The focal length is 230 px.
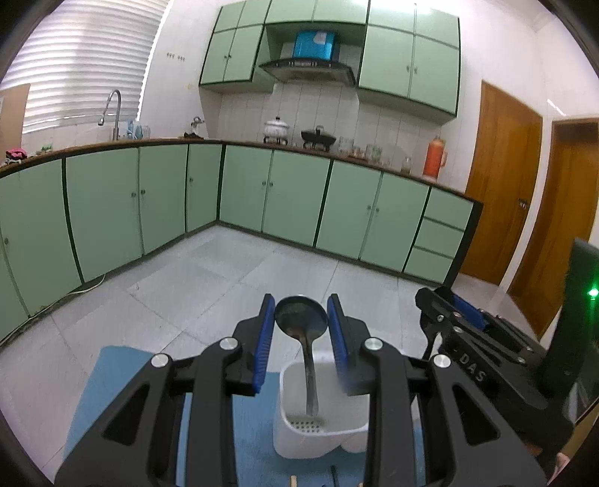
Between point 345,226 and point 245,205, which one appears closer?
point 345,226

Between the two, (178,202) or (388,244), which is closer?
(178,202)

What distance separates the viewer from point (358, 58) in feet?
5.32

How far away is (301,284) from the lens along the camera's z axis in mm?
1422

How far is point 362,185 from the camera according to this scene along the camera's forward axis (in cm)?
155.5

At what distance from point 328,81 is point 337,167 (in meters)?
0.99

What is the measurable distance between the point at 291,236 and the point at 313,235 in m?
0.19

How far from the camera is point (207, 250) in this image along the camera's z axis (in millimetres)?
1609

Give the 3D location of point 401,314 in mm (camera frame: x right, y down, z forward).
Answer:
(619, 420, 1282)

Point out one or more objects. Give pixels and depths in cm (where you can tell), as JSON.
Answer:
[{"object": "blue mat", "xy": [112, 382]}, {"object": "wooden stick", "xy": [293, 481]}, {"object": "dark stick", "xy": [335, 476]}, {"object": "metal spoon", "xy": [301, 318], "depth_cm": 11.9}, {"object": "white utensil holder", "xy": [296, 442], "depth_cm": 13.1}, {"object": "pale tiled floor", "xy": [225, 277], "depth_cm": 134.5}]

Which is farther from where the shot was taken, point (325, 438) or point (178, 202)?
point (178, 202)

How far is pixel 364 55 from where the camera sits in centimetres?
125.5

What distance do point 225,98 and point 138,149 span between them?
164.4 cm

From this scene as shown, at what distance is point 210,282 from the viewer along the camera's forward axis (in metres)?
1.27

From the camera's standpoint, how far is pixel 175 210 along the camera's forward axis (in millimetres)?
1471

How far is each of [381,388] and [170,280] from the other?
1395 millimetres

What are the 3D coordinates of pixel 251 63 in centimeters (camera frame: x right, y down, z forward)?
(-43.4, -161.7, 152.6)

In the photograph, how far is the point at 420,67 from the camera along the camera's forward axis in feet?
3.77
